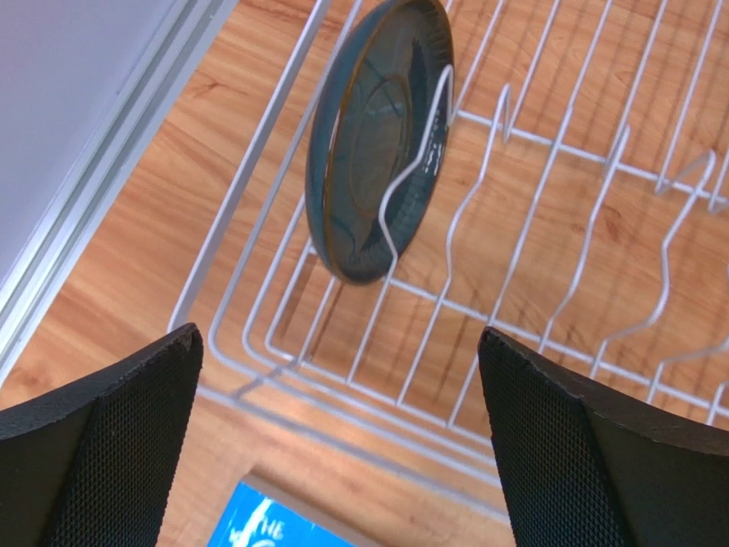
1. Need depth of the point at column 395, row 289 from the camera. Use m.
0.301 meters or so.
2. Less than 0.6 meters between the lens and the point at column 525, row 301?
Yes.
